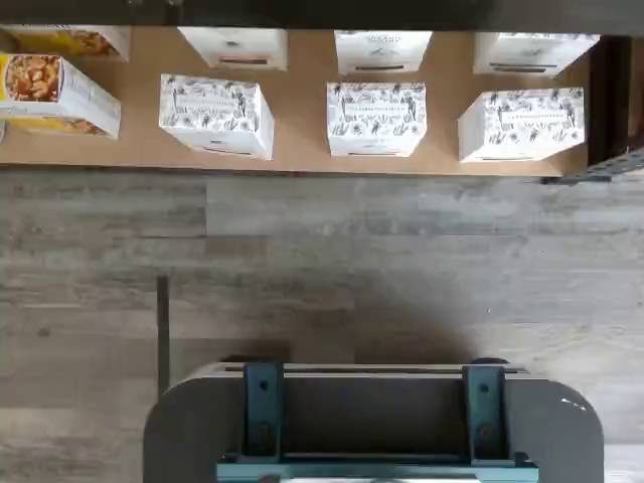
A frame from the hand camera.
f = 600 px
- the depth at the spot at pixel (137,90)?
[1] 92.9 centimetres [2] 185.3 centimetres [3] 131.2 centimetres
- [1]
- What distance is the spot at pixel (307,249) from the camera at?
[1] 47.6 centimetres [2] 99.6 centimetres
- [2]
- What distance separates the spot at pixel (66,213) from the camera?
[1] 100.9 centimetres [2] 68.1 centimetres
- [1]
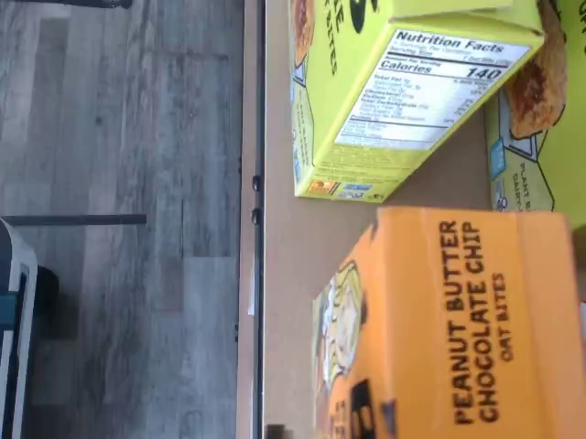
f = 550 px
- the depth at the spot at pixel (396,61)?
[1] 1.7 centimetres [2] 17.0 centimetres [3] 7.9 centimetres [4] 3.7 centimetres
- [2]
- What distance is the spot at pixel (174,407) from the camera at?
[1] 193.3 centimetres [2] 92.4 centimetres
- [2]
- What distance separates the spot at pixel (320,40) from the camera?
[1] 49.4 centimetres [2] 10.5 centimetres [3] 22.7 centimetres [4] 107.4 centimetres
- [3]
